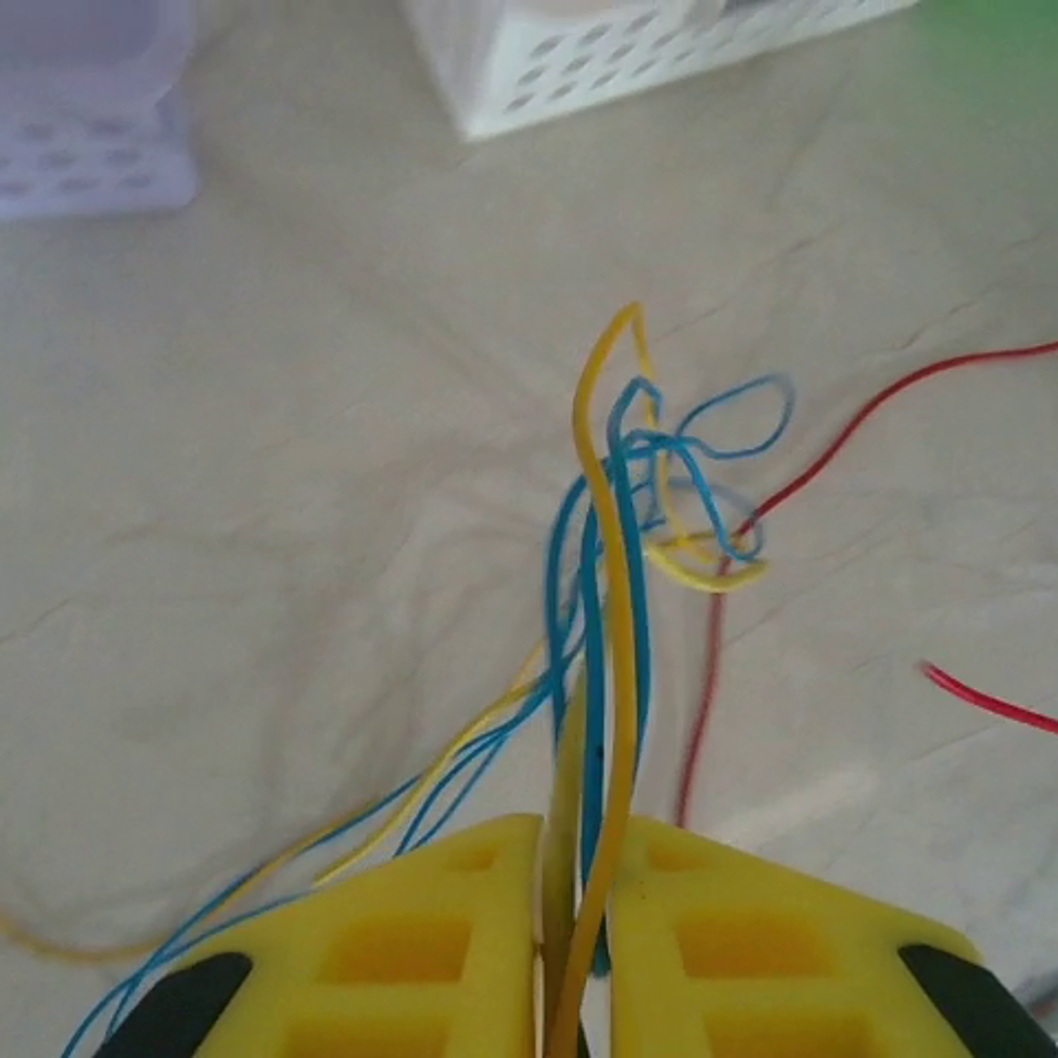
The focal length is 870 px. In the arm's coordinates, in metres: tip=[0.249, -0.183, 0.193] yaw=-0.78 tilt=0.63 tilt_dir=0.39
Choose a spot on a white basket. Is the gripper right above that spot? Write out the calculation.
White basket: at (516, 65)
Spot straight below the gripper: (408, 718)
Error right in the image ≈ 0.021 m
Error up in the image ≈ 0.178 m
Image right, in the arm's axes = (cos(yaw), sin(yaw)) = (cos(-0.78), sin(-0.78)) = (0.711, -0.703)
Image up, in the arm's axes = (-sin(yaw), cos(yaw)) = (0.703, 0.711)
Move = error right × image right + error up × image up = 0.021 × (0.711, -0.703) + 0.178 × (0.703, 0.711) = (0.140, 0.112) m
New position = tip + move = (0.249, -0.183) + (0.140, 0.112) = (0.389, -0.071) m
Distance to move = √(0.140² + 0.112²) = 0.179 m
Lined up (within 0.02 m)? 0.179 ≥ 0.02, so no
